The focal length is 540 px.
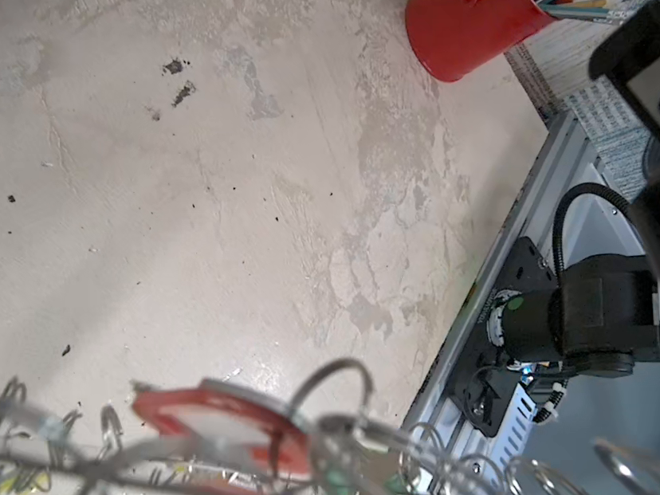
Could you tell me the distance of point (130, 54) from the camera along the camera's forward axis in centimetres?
35.8

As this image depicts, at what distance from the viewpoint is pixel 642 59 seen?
12.1 centimetres

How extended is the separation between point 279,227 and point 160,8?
0.16 m

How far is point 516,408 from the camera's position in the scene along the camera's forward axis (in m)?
0.53

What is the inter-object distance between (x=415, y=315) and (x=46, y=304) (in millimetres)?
294

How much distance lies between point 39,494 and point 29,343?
0.08m

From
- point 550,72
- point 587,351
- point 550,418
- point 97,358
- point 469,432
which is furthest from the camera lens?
point 550,72

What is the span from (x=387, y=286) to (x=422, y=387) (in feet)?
0.29

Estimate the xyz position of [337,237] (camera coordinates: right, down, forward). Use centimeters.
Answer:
(0.4, -0.6, 43.5)

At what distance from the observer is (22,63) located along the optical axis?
31.5 cm

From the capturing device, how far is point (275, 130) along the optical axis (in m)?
0.42

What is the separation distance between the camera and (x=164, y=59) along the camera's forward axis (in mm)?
372

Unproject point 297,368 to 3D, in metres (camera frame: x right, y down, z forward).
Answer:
(-0.026, 0.084, 0.388)

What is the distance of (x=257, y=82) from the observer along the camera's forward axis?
41.7 centimetres

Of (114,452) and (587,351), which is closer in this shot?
(114,452)

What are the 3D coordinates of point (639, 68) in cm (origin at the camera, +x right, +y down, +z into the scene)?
(6.6, -3.5, 12.1)

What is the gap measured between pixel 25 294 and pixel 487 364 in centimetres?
38.6

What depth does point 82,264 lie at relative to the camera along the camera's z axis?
312mm

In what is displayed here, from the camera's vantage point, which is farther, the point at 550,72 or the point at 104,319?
the point at 550,72

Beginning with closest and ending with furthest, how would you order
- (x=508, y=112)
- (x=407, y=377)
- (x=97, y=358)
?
1. (x=97, y=358)
2. (x=407, y=377)
3. (x=508, y=112)

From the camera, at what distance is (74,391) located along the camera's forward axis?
295mm

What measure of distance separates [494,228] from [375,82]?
7.41 inches

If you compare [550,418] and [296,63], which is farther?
[550,418]
